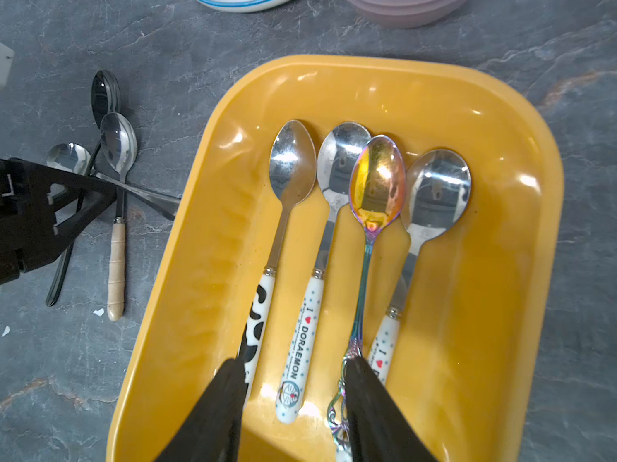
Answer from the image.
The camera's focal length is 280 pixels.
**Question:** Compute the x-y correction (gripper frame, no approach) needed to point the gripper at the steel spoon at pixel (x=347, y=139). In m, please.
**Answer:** Right: 0.033m / up: 0.048m.

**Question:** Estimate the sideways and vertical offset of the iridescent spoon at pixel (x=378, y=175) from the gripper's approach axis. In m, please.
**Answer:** Right: 0.049m / up: 0.032m.

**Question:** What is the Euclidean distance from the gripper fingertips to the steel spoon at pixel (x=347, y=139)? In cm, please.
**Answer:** 13.0cm.

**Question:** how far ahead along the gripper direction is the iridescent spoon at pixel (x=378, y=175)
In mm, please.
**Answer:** 98mm.

